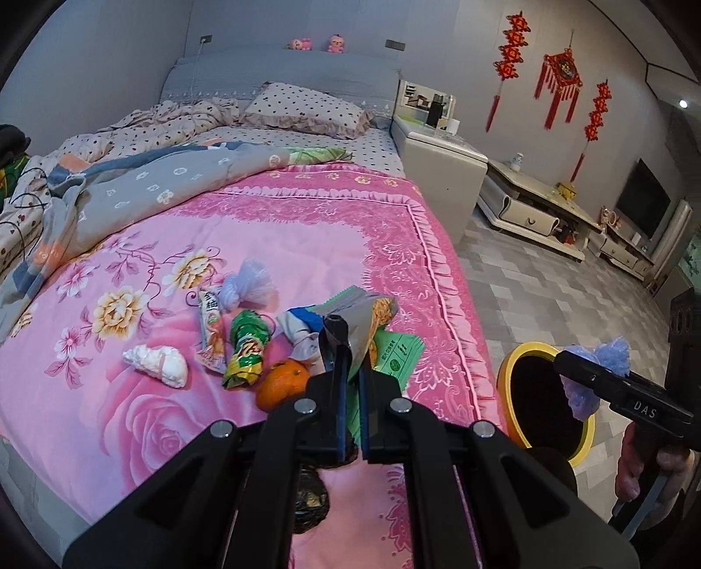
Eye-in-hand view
Question: Need to know if the surface at [274, 392] is further from the camera than the surface at [493, 246].
A. No B. Yes
Answer: A.

Question: how far is the surface at [493, 246] from the surface at [472, 196] in real life
A. 0.9 meters B. 0.6 meters
Answer: B.

Question: Which is more close to camera, the surface at [562, 317] or the surface at [514, 90]?
A. the surface at [514, 90] B. the surface at [562, 317]
Answer: B.

Question: Which is nearest the camera out of the surface at [215, 273] and the surface at [472, 196]?
A. the surface at [472, 196] B. the surface at [215, 273]
Answer: B.

